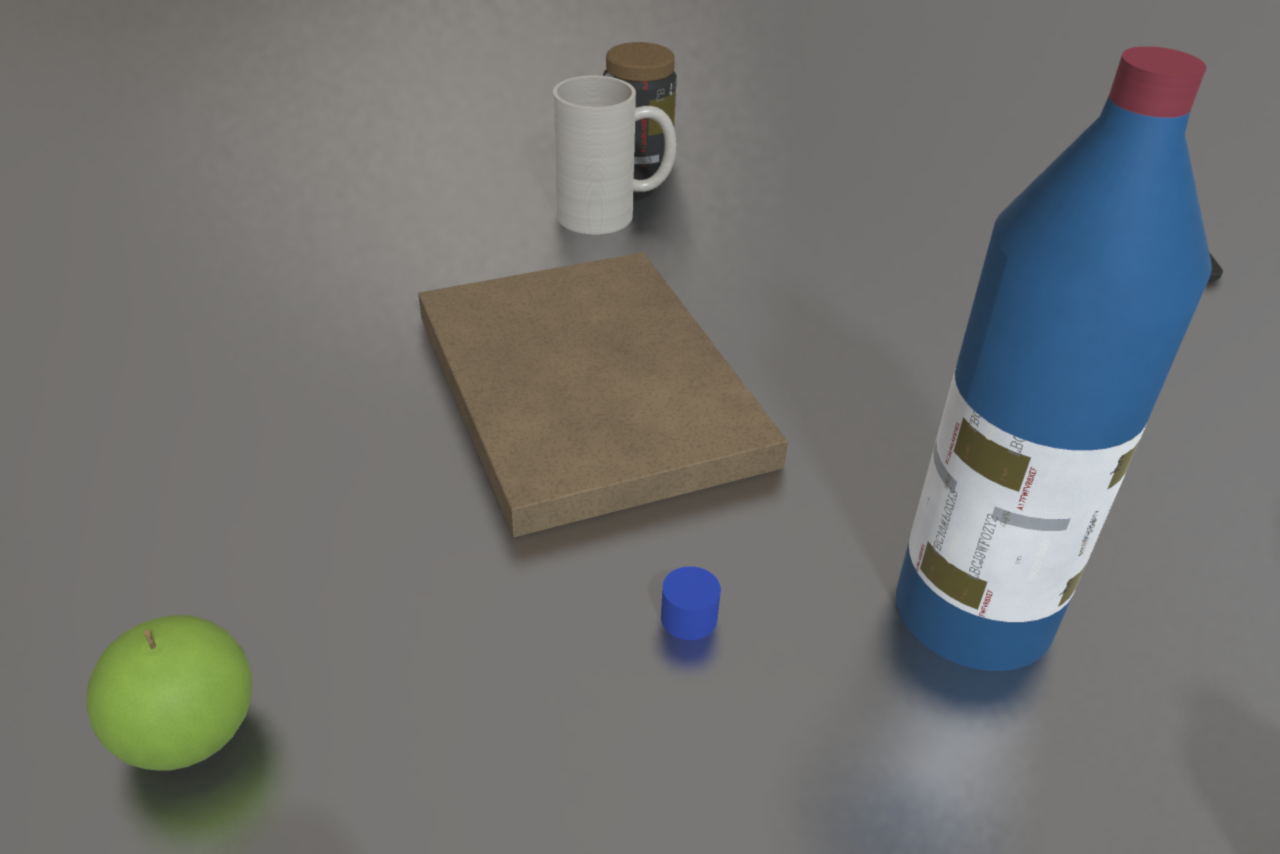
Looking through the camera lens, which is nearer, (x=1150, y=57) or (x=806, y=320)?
(x=1150, y=57)

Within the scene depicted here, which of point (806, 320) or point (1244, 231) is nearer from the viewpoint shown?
point (806, 320)

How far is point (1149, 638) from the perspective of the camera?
0.584 m

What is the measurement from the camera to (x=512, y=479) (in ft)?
2.079

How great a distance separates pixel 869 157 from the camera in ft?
3.410

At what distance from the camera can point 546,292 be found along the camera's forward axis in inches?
31.20

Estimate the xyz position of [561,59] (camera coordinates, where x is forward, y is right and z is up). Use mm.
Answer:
(1214, -90, 420)

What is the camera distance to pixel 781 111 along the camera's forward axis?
111.9 centimetres

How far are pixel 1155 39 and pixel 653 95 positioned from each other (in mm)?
745

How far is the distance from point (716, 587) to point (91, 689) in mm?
304

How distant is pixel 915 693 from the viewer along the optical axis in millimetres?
552

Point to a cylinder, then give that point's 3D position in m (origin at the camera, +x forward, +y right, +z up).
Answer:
[690,602], at (0.563, 0.027, -0.093)

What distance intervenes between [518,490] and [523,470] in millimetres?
18

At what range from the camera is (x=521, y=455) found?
2.135 ft

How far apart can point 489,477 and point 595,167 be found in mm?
324

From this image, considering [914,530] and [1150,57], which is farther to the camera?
[914,530]

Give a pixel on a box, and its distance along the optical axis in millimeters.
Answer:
(593, 391), 702 millimeters

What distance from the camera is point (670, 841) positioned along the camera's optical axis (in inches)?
19.10

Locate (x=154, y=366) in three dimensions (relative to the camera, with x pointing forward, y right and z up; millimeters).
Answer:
(749, -342, 43)
